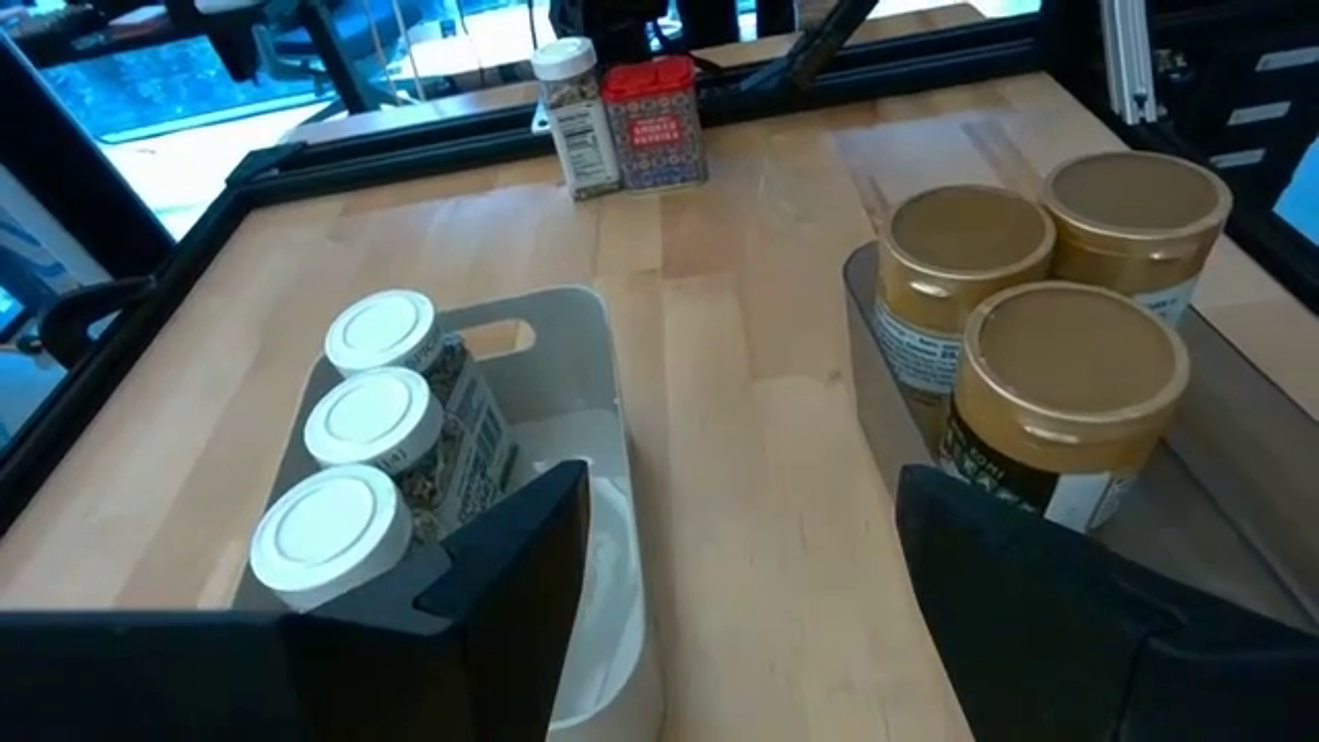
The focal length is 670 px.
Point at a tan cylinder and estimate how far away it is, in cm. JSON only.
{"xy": [969, 235], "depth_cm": 23.7}
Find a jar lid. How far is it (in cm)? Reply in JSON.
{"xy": [332, 536], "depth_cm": 19.7}
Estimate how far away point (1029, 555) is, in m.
0.07
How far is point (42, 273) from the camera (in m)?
2.02
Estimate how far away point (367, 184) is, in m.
0.60
